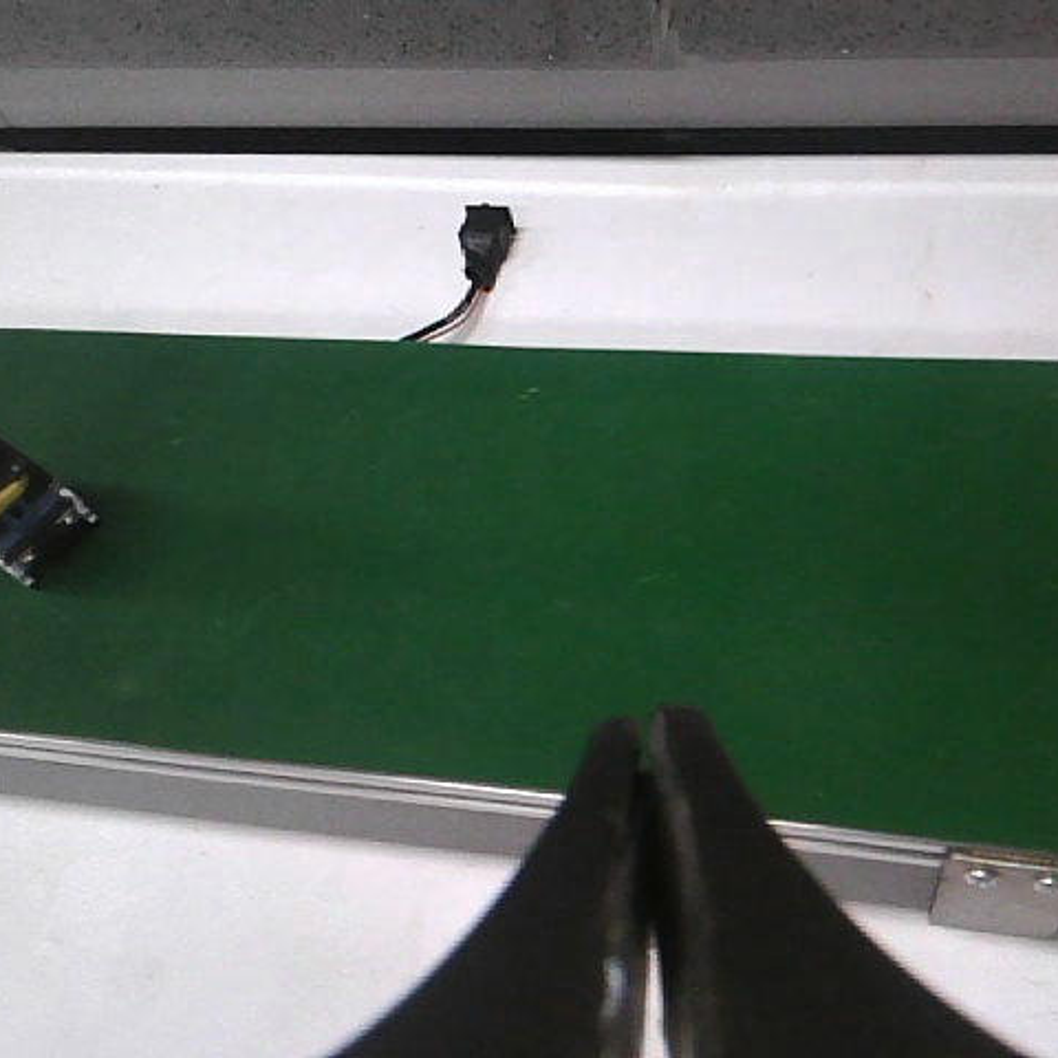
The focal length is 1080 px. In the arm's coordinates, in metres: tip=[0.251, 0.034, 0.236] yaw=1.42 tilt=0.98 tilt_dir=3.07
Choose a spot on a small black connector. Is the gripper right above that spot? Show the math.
Small black connector: at (486, 232)
Where the gripper would land: (763, 1047)
Error right in the image ≈ -0.098 m
Error up in the image ≈ 0.332 m
Image right, in the arm's axes = (cos(yaw), sin(yaw)) = (cos(1.42), sin(1.42)) = (0.150, 0.989)
Image up, in the arm's axes = (-sin(yaw), cos(yaw)) = (-0.989, 0.150)
Move = error right × image right + error up × image up = -0.098 × (0.150, 0.989) + 0.332 × (-0.989, 0.150) = (-0.343, -0.047) m
New position = tip + move = (0.251, 0.034) + (-0.343, -0.047) = (-0.092, -0.013) m
Length of the move = √((-0.343)² + (-0.047)²) = 0.346 m
Lined up (within 0.02 m)? 0.346 ≥ 0.02, so no
